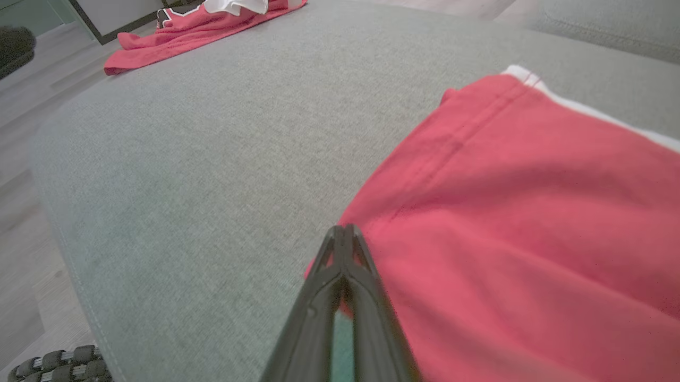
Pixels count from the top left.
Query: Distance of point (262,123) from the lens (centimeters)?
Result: ~21.1 cm.
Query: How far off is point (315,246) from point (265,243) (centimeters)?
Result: ~3.1 cm.
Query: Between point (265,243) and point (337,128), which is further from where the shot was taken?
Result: Point (337,128).
